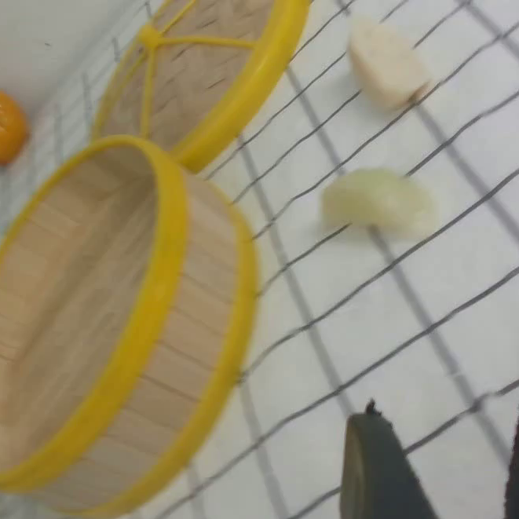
**how big is the pale yellow-green dumpling at pixel (372, 197) lengthwise
(Unit: cm) Reply in plain English.**
Around 5.0 centimetres, longest side.

**width check, the pale yellow-green dumpling at pixel (372, 197) vs 4 centimetres: is it wider**
no

